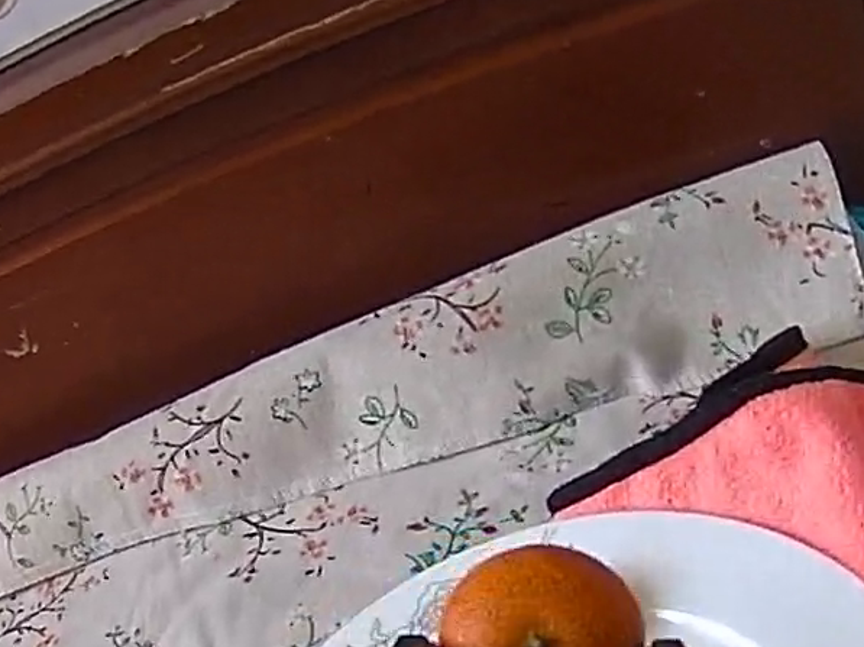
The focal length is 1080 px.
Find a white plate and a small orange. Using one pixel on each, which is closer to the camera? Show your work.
White plate: at (769, 615), depth ≈ 27.6 cm
Small orange: at (544, 636), depth ≈ 13.7 cm
Comparison: 13.7 < 27.6
Closer: small orange
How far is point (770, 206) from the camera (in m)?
0.40
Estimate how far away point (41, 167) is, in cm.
35.1
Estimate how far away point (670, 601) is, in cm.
29.3
